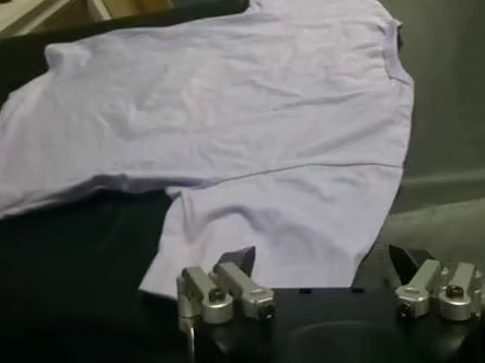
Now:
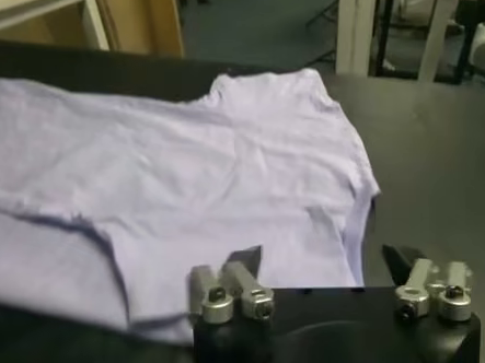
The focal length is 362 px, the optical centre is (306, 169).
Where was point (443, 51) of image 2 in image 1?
out of view
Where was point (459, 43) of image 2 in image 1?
out of view
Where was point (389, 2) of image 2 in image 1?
out of view
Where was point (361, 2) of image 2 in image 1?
out of view
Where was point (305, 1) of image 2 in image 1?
out of view
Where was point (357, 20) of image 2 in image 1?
out of view
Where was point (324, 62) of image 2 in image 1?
out of view
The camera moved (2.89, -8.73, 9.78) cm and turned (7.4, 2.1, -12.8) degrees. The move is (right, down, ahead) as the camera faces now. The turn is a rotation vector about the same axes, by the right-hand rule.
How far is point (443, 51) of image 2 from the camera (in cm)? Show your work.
Same point in image 1: out of view, so can't triangulate
Estimated depth ≈ 286.8 cm
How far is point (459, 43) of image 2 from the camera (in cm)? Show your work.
Same point in image 1: out of view, so can't triangulate
Estimated depth ≈ 304.8 cm
